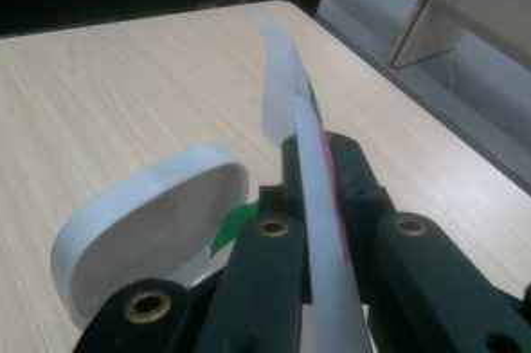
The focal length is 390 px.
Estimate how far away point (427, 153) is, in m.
0.458
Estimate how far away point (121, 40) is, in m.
0.454
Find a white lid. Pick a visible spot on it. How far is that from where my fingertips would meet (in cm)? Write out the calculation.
Where the fingertips would meet: at (311, 160), depth ≈ 11.2 cm
White lid: at (139, 235), depth ≈ 12.7 cm
Forward = object depth - fingertip depth = 12.7 - 11.2 = 1.5 cm
Right of the fingertips ≈ -5.5 cm
Down from the fingertips ≈ 2.5 cm
Straight-line distance = √(forward² + right² + down²) = √(1.5² + (-5.5)² + 2.5²) = 6.2 cm
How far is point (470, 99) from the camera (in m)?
1.851
